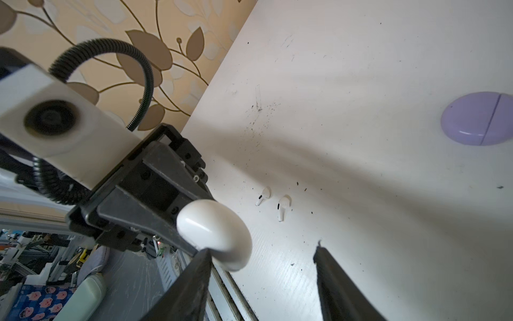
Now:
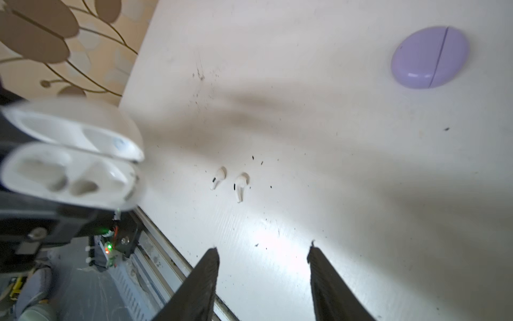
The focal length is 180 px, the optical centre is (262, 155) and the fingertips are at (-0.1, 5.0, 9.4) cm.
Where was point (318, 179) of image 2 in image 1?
[359, 213]
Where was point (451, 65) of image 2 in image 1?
[504, 128]
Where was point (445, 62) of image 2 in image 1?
[497, 124]
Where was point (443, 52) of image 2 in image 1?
[495, 116]
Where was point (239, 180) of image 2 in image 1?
[283, 201]
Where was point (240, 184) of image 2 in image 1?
[283, 205]
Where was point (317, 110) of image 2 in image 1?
[363, 150]
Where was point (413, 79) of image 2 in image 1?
[464, 136]
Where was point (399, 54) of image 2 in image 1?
[449, 112]
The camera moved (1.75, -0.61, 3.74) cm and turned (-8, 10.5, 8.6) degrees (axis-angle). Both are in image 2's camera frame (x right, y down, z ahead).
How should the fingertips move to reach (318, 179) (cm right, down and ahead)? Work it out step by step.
Match in image 1: (359, 213)
Lens distortion: small
Corrected for the turn = (359, 213) rotated by (8, -10.5, -8.6) degrees = (323, 172)
Shift in y = 172 - 179 = -7 px, too small to triangulate
Depth ≈ 19.2 cm
Right of the camera ≈ 5.9 cm
Down from the camera ≈ 2.4 cm
Offset = (right, down, depth) - fingertips = (5.9, 2.4, 19.2) - (-0.1, 5.0, 9.4) = (6.0, -2.6, 9.8) cm
Between the fingers? no
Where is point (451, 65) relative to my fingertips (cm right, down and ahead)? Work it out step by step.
Match in image 1: (504, 128)
Lens distortion: small
Corrected for the turn = (504, 128) rotated by (8, -10.5, -8.6) degrees = (429, 81)
Shift in x = 429 - 451 = -22 px
Pixels from centre = 429 - 262 = 167 px
Depth = (focal length * move right - pixels from centre * move ahead) / shift = (180 * 1.75 - 167 * 3.74) / (-22) = (315 - 624.58) / (-22) = -309.58 / (-22) = 14.1 cm
Right of the camera ≈ 14.8 cm
Down from the camera ≈ -6.6 cm
Offset = (right, down, depth) - fingertips = (14.8, -6.6, 14.1) - (-0.1, 5.0, 9.4) = (14.9, -11.6, 4.7) cm
Between the fingers? no
